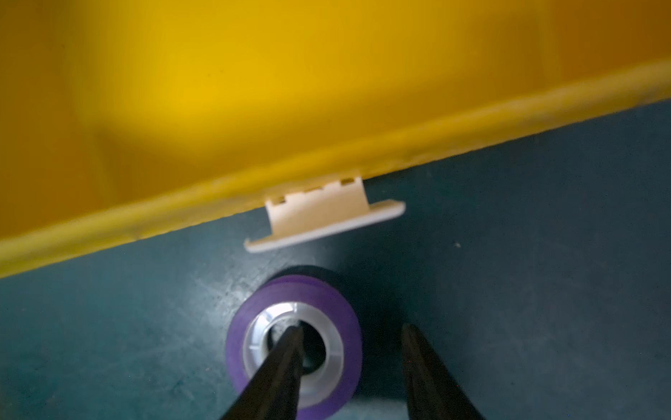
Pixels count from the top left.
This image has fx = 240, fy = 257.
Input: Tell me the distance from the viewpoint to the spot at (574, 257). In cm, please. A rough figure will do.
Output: 9 centimetres.
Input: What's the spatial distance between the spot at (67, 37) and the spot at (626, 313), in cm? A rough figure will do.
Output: 24 centimetres.
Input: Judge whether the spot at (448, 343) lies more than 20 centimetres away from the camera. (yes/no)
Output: No.
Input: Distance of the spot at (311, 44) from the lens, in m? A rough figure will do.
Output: 0.09 metres.
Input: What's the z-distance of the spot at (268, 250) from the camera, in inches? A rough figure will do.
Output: 4 inches.
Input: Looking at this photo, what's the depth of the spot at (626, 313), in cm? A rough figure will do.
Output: 9 centimetres.
